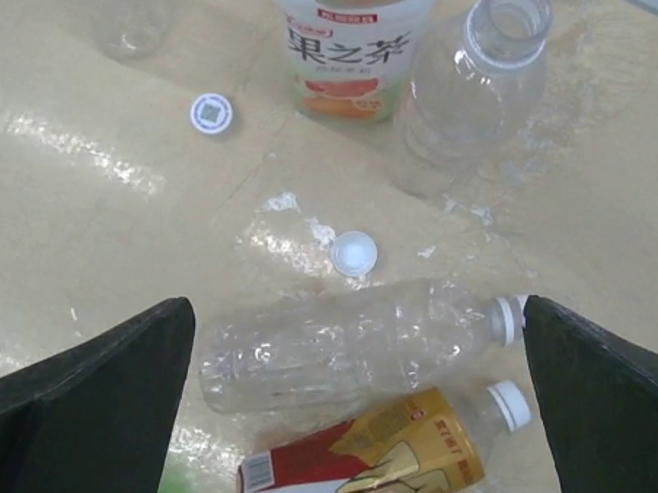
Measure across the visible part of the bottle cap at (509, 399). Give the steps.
True span ≈ 2.9 cm
Opposite edges: (500, 383), (523, 425)
Apparent span = √((523 - 500)² + (425 - 383)²) = 48 px
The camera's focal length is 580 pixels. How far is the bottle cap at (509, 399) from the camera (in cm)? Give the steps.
Depth = focal length · true span / apparent span = 580 · 2.9 / 48 = 35.0 cm
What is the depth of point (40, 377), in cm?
9.2
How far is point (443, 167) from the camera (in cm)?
32.9
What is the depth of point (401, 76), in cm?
32.3
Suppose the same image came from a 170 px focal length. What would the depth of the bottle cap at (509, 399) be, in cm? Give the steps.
Depth = focal length · true span / apparent span = 170 · 2.9 / 48 = 10.3 cm
